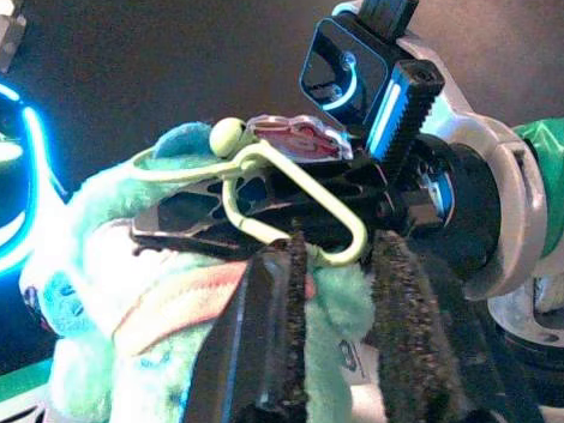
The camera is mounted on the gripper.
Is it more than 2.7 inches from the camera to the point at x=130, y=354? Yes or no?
Yes
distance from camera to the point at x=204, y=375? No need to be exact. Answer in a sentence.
The photo places the point at x=204, y=375 at a depth of 3 inches.
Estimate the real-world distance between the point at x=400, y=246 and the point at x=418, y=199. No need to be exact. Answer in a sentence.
distance from the point at x=400, y=246 to the point at x=418, y=199 is roughly 2 inches
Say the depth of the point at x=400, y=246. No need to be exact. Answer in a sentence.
The point at x=400, y=246 has a depth from the camera of 4 inches.
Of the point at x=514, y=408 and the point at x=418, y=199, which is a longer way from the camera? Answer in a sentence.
Measured from the camera, the farther of the point at x=514, y=408 and the point at x=418, y=199 is the point at x=418, y=199.
